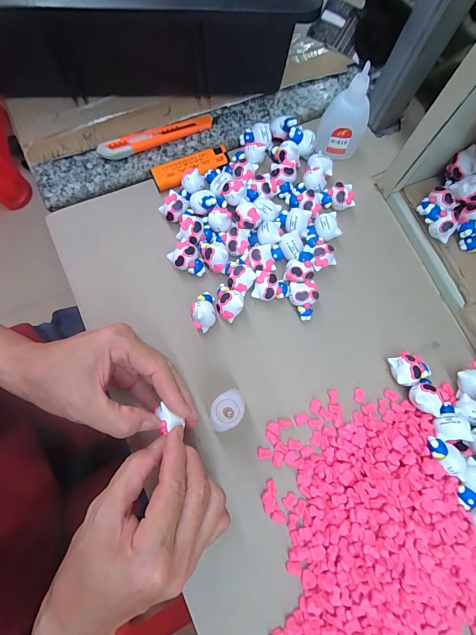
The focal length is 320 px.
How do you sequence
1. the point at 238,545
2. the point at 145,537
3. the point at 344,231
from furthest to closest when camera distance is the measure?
the point at 344,231 > the point at 238,545 > the point at 145,537

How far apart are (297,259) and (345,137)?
0.138 metres

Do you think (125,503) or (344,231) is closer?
(125,503)

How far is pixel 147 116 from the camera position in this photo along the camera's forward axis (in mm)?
336

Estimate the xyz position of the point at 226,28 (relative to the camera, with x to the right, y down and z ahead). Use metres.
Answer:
(-0.010, -0.239, 0.264)

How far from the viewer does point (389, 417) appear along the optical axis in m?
0.278

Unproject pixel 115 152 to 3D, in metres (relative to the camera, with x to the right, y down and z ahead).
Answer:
(-0.123, -0.165, 0.318)

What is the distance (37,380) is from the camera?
0.690 ft

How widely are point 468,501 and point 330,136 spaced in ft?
1.112

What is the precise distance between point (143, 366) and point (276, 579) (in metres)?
0.196

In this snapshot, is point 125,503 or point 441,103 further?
point 441,103

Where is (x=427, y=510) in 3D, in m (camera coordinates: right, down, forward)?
(0.135, 0.138, 0.227)

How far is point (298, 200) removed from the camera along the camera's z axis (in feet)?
1.025

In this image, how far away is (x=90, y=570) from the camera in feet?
0.572

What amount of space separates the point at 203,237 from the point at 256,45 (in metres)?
0.181

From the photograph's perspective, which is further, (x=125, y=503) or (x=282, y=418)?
(x=282, y=418)

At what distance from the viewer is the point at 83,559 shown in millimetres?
179

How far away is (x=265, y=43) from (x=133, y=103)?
145 millimetres

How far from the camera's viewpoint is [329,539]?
24.2cm

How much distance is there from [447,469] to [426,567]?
0.068 metres

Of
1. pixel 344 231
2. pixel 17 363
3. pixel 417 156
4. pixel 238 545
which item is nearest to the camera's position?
pixel 17 363

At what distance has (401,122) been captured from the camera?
1.169 feet

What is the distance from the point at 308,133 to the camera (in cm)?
32.6
